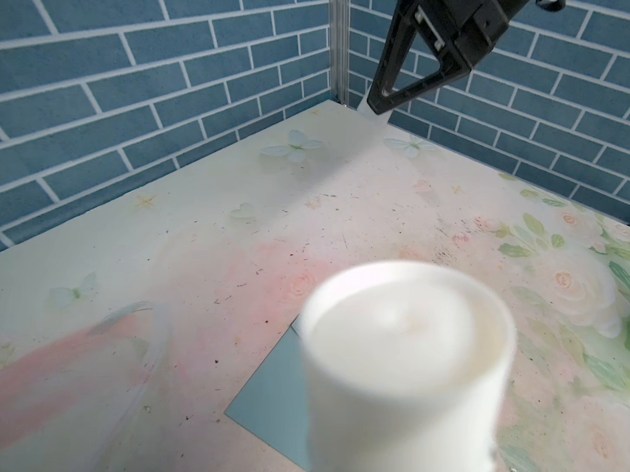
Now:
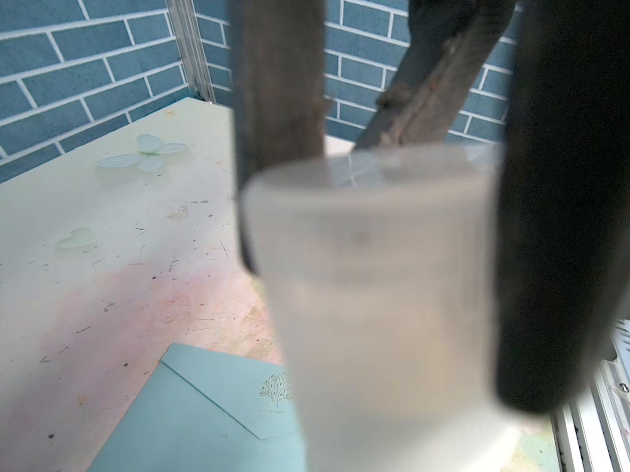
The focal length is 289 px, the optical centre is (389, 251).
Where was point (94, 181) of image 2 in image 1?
[257, 165]
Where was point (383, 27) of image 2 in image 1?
[521, 46]
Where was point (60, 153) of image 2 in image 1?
[237, 140]
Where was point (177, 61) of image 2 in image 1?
[326, 68]
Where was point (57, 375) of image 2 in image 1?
[222, 316]
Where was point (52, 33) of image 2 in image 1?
[251, 47]
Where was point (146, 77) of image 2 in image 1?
[303, 81]
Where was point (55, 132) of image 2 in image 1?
[237, 122]
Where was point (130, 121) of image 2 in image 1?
[284, 117]
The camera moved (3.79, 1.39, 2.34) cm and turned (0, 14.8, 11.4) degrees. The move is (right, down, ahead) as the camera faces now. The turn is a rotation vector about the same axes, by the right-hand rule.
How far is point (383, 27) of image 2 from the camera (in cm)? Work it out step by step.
In image 1: (521, 46)
Lens distortion: small, but non-square pixels can throw off triangulation
Estimated depth ≈ 52.6 cm
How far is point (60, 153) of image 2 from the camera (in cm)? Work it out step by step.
In image 1: (237, 140)
Lens distortion: small, but non-square pixels can throw off triangulation
Estimated depth ≈ 45.4 cm
